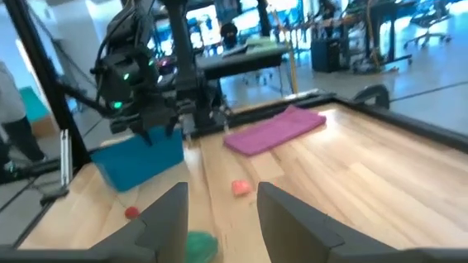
Hey, is the green toy within 10 cm of your fingertips right now? Write 1 for yes and 0 for no.
0
